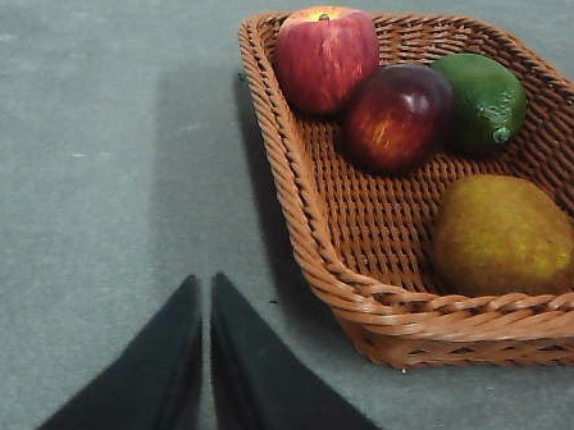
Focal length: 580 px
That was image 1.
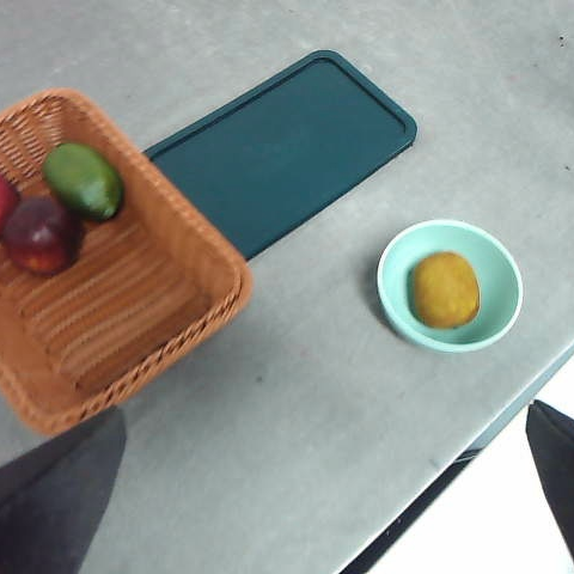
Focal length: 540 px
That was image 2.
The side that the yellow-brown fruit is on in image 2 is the right.
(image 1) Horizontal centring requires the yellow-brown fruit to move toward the left.
